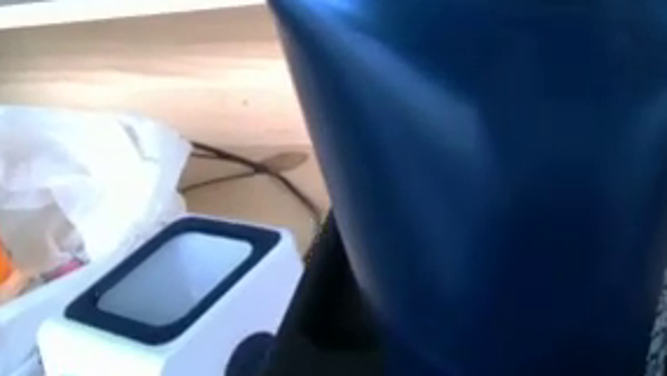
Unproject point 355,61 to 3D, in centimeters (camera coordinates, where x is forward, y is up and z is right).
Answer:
(4.9, 0.8, 0.2)

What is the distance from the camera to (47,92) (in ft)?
2.939

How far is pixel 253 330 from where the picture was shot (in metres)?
0.409

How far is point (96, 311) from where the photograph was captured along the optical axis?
16.53 inches

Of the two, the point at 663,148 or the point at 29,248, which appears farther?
the point at 29,248

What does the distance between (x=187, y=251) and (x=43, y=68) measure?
1.707ft

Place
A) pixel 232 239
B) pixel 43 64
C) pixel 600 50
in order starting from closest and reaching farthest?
1. pixel 600 50
2. pixel 232 239
3. pixel 43 64

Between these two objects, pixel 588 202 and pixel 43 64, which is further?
pixel 43 64

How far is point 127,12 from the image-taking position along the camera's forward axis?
642 millimetres

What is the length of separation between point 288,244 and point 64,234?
274 millimetres

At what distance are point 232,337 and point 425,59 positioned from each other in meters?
0.364

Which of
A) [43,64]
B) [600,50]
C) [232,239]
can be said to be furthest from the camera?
[43,64]

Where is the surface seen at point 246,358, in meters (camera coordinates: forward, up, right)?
(0.407, -0.086, -0.043)

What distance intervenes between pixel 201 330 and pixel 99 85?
0.538 m

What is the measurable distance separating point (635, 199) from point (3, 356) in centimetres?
46.6

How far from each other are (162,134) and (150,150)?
15 mm

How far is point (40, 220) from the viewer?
639 millimetres

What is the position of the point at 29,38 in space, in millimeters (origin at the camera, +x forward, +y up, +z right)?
(867, 161, -321)

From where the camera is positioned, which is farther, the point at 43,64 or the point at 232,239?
the point at 43,64

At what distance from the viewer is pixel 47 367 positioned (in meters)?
0.427

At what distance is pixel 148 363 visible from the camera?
0.370 metres

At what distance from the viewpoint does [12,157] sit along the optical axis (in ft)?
2.115

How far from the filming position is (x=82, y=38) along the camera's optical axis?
32.71 inches
